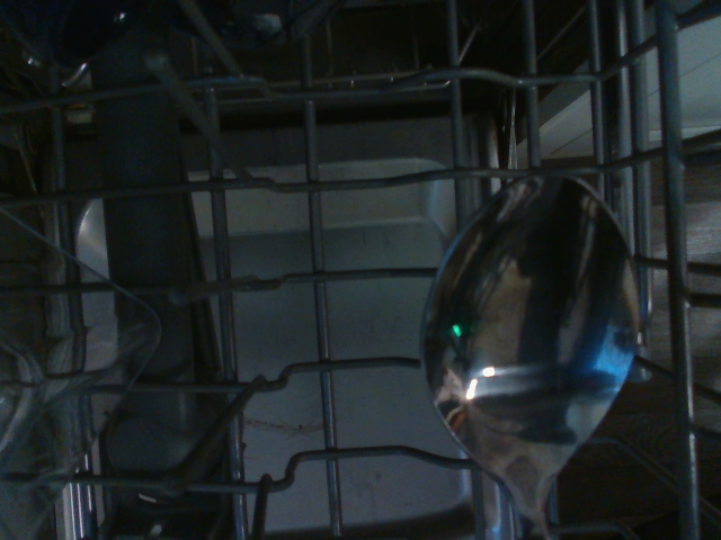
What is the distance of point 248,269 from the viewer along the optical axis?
2.012ft

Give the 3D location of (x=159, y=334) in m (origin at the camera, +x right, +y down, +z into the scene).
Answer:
(-0.065, 0.023, 0.220)

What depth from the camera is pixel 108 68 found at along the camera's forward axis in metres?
0.22

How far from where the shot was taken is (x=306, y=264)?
61.7 cm

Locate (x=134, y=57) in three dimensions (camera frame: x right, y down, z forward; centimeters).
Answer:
(-7.3, -6.6, 22.2)

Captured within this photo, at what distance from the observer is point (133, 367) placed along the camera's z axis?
0.22m

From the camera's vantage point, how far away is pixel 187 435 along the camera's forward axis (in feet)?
0.75

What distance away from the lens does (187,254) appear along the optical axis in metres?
0.24

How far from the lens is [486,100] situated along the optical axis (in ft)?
1.90

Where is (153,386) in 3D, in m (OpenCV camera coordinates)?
(-0.066, 0.039, 0.217)

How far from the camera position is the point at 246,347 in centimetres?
59.2

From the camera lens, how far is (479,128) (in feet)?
1.90
